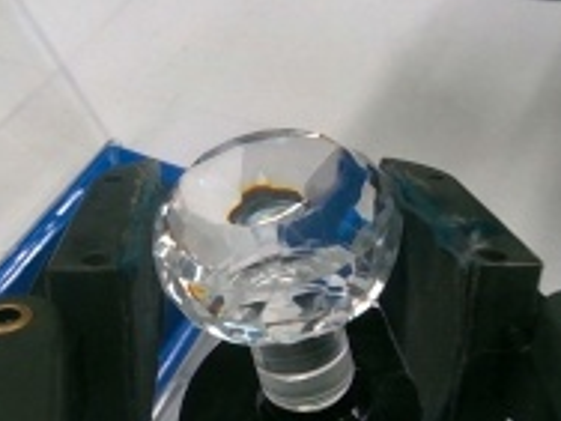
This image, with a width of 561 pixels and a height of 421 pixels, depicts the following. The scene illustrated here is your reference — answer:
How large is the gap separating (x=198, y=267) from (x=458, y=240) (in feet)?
0.116

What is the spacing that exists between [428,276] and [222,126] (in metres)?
0.230

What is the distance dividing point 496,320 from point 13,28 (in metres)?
0.224

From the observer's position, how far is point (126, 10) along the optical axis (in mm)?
383

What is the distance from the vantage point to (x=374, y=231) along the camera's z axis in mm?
93

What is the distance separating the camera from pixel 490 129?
0.305 metres

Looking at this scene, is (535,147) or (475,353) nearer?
(475,353)

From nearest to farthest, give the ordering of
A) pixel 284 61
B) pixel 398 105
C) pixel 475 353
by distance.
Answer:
pixel 475 353
pixel 398 105
pixel 284 61

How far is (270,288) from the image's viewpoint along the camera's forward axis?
0.091 m

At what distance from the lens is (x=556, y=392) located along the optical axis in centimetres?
7.2

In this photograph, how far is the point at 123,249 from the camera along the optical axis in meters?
0.081

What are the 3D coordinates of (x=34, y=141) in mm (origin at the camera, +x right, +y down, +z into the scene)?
(-114, -32, 294)

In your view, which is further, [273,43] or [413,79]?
[273,43]

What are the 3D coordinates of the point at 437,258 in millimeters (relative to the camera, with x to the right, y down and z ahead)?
(21, 7, 88)

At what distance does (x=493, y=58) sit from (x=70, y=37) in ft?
0.750

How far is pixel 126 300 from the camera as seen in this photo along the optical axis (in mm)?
78

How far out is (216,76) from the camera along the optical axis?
338 mm

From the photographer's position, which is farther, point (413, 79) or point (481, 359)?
point (413, 79)

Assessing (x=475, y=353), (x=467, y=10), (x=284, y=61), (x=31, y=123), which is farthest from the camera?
(x=467, y=10)

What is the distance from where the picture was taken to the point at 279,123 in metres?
0.311

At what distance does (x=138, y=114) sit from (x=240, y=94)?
51 millimetres

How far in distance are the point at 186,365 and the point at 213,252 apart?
0.431 ft

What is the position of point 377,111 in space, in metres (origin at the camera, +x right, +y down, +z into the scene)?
(0.045, -0.046, 0.316)
